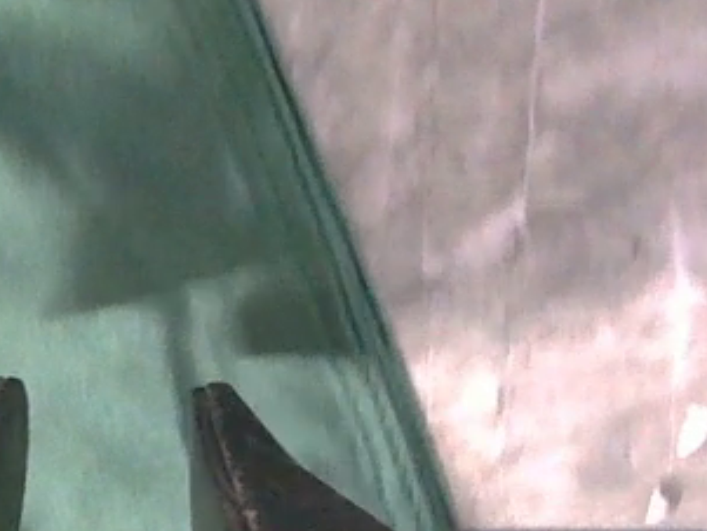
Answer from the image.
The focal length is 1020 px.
1. Based on this photo, what's the distance between pixel (597, 170) and pixel (73, 449)? Use cm. Tell me briefly.
Approximately 9 cm.
2. camera to pixel (224, 365) distance pls
Use cm. Tell me briefly.
Close to 16 cm.
3. which of pixel (344, 76) and pixel (73, 449) does the camera see from farther away
Answer in a sentence.
I'd go with pixel (73, 449).
4. Estimate the camera's range to pixel (597, 170). Use cm. Answer in a sentence.
I'd say 15 cm.
5. Under 6.8 cm from the camera, pixel (203, 212)?
no
6. How far off is pixel (614, 88) from whoever took this picture? Use cm. Answer in a sentence.
It's 15 cm away.
7. Need depth of pixel (64, 365) from the camera. Use cm. Answer in a sentence.
That's 16 cm.
